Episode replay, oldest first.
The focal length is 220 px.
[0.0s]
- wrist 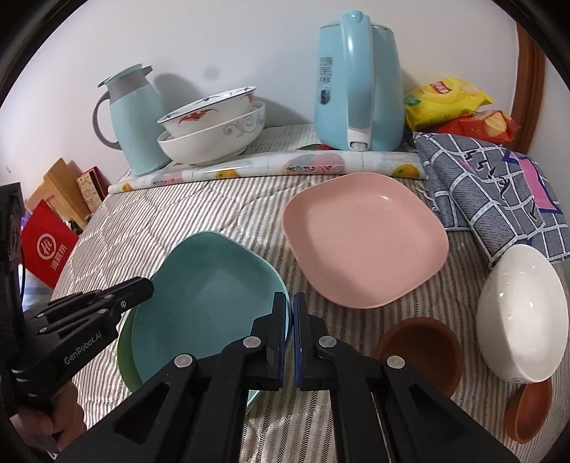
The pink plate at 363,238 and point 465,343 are 6 in apart.
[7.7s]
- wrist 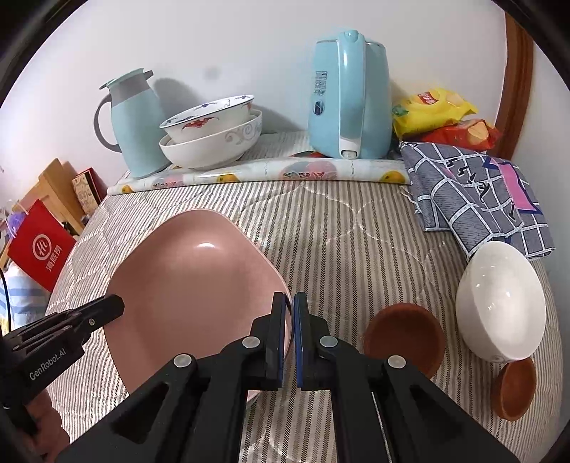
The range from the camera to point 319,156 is 14 in.
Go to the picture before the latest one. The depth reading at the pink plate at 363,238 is 8 in.
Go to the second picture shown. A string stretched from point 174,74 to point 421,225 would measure 22 in.
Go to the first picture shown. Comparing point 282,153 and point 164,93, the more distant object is point 164,93.
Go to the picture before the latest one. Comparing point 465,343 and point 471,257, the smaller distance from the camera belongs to point 465,343.
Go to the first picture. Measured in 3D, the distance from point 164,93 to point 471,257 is 25 in.
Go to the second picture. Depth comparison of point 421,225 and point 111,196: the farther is point 111,196.
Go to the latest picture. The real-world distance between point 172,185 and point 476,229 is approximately 17 in.
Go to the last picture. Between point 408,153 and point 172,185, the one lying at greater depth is point 172,185.
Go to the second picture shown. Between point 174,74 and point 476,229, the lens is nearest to point 476,229.
